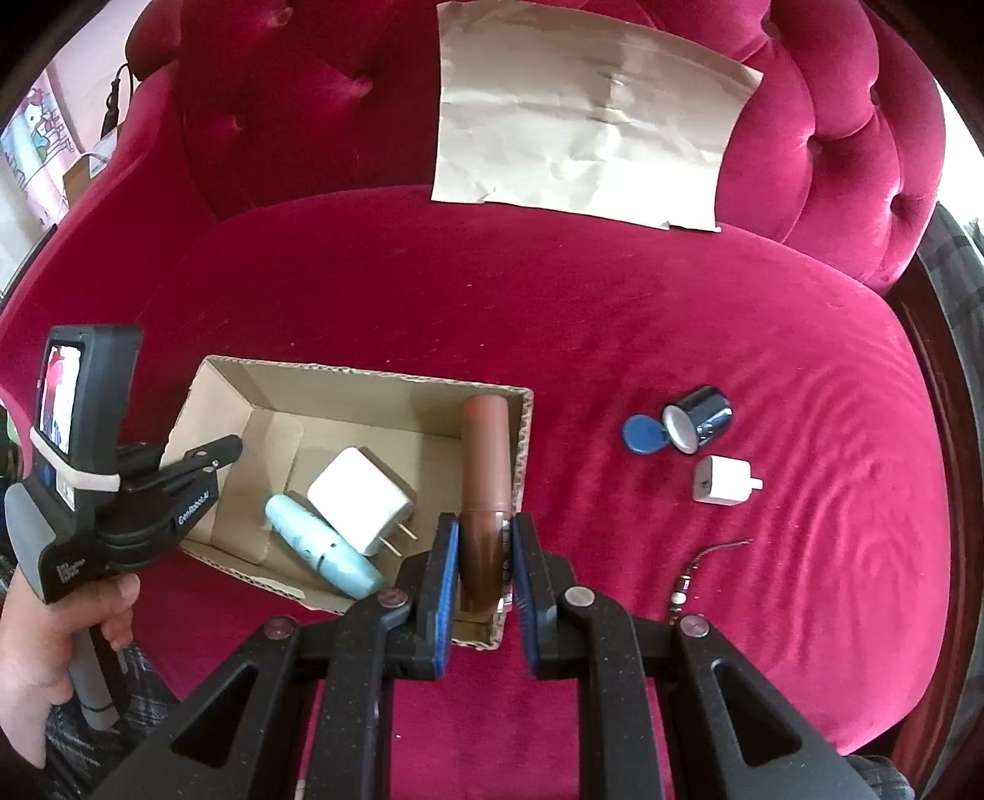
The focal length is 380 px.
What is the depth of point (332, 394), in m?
0.21
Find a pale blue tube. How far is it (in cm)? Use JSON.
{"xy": [320, 545], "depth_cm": 18.8}
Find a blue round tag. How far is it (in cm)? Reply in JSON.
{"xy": [640, 434], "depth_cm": 23.3}
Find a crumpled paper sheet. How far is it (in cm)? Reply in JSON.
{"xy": [585, 117], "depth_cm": 27.8}
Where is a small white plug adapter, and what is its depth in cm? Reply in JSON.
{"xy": [723, 484], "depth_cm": 19.7}
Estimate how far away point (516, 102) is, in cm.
27.4
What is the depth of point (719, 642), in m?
0.06
